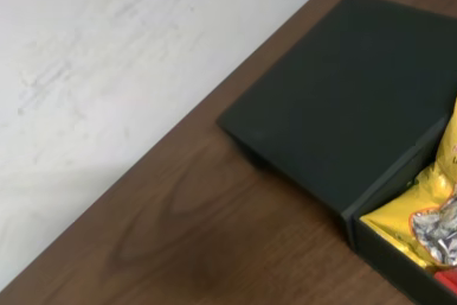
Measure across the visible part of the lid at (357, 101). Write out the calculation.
True span ≈ 19.5 cm
Edge pixels: (282, 171), (451, 17)
Span in pixels = √((451 - 282)² + (171 - 17)²) = 229 px
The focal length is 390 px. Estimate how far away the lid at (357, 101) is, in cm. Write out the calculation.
Depth = focal length · true span / span in pixels = 390 · 19.5 / 229 = 33.2 cm
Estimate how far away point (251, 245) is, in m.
0.405
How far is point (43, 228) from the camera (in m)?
0.534
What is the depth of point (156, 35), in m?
0.465
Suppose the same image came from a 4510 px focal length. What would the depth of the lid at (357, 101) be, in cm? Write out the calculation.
Depth = focal length · true span / span in pixels = 4510 · 19.5 / 229 = 384.0 cm
